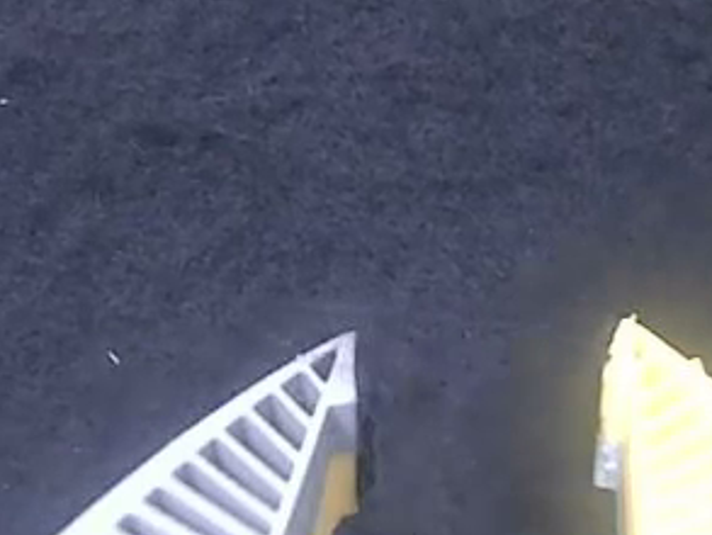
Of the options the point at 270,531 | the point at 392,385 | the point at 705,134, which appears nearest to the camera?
the point at 270,531

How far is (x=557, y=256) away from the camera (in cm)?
19.5

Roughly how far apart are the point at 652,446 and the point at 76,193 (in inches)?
4.66

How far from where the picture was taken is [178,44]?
21.0cm

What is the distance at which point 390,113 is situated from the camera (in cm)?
20.6

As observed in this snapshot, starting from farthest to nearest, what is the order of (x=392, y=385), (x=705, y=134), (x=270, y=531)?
1. (x=705, y=134)
2. (x=392, y=385)
3. (x=270, y=531)

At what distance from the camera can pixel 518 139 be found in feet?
0.671

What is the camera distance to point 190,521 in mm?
101

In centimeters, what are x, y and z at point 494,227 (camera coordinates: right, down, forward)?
(2.5, -0.7, 19.7)

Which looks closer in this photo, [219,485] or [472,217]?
[219,485]

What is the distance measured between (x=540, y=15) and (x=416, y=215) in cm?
5.3

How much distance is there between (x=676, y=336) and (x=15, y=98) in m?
0.124

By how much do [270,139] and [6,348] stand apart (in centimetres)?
5.6

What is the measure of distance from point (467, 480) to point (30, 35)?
4.47 inches

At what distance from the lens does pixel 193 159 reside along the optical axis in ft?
0.657

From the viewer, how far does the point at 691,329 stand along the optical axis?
19.0 cm

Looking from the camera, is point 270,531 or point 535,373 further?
point 535,373

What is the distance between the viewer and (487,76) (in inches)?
8.28

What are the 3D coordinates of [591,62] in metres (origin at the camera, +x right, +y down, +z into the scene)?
(0.046, -0.041, 0.213)

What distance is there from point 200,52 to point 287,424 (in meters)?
0.112

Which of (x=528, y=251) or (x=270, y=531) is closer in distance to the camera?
(x=270, y=531)

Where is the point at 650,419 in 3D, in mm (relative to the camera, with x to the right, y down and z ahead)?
(32, 17, 118)

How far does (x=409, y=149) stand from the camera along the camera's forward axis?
203mm
